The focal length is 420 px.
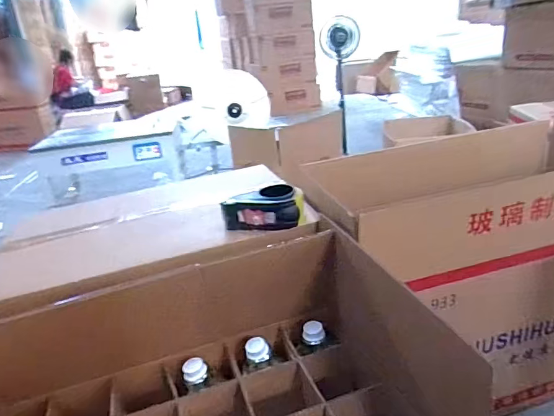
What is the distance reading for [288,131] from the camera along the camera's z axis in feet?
7.92

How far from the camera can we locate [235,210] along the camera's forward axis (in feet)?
2.67

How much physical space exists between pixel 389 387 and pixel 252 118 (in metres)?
2.04

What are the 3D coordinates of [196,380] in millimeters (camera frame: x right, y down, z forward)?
(-148, 317, 776)

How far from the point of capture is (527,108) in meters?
1.77

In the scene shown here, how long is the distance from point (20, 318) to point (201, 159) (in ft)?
7.07

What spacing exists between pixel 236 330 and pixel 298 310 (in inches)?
5.27

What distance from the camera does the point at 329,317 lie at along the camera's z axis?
82.5cm

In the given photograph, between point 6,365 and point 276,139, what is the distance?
190.2 cm

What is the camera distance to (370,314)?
2.272ft

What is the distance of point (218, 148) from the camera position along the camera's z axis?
8.971 ft

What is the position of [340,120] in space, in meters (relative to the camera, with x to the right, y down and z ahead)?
(0.388, -0.535, 2.591)

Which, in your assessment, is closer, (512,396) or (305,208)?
(305,208)

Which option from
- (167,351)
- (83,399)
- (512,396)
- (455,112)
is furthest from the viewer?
(455,112)

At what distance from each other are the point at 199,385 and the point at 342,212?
41.4 centimetres

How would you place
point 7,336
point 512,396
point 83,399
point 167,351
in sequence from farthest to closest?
point 512,396
point 167,351
point 83,399
point 7,336

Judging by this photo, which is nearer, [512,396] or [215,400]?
[215,400]

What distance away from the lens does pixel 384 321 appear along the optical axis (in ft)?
2.15

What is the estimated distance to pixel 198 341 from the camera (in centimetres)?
84.2

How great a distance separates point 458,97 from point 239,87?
4.317ft

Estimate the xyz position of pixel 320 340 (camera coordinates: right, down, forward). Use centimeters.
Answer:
(8.5, 26.1, 83.8)

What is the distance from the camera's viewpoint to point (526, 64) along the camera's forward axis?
6.597 ft

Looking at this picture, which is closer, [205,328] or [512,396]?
[205,328]
